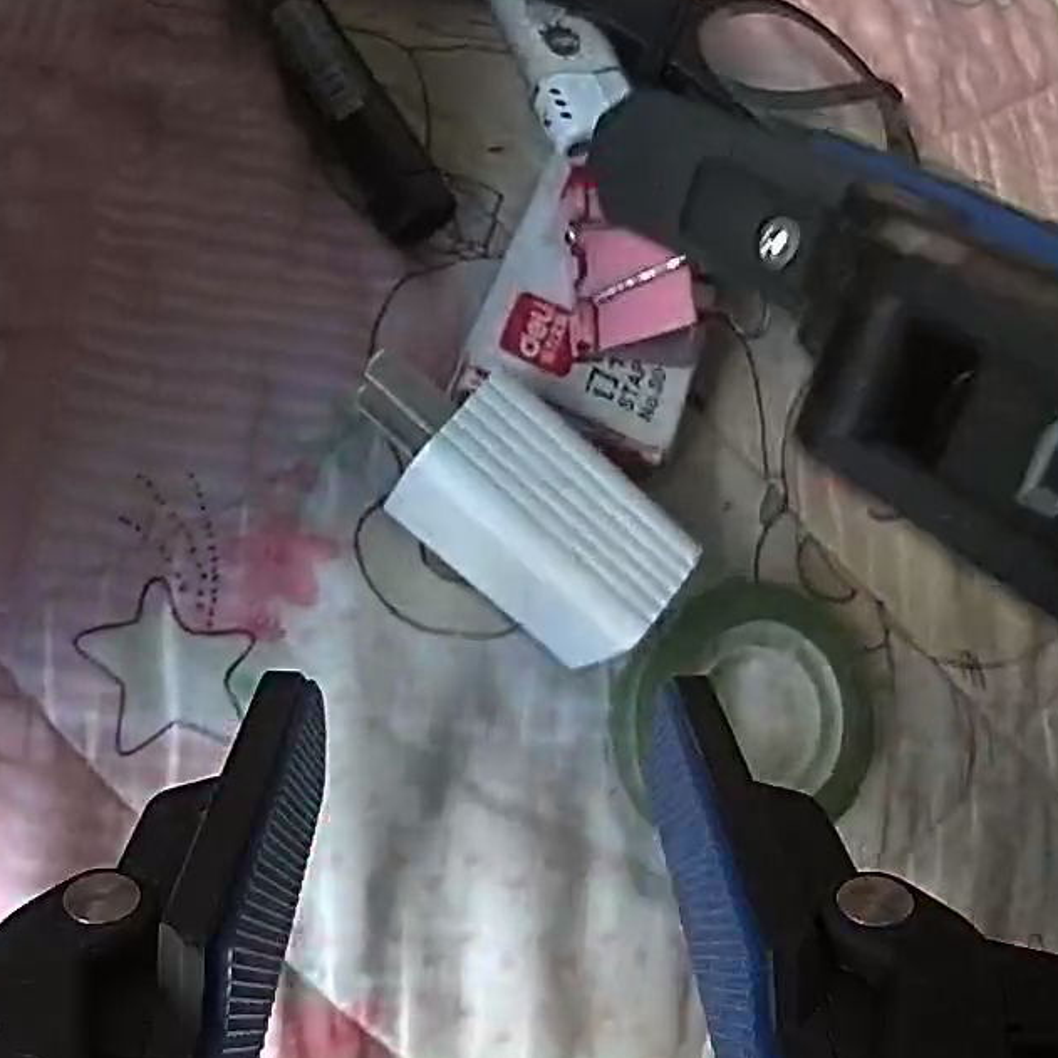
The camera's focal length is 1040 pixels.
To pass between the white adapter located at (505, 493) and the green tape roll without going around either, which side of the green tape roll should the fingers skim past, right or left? left
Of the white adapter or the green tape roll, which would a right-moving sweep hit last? the green tape roll
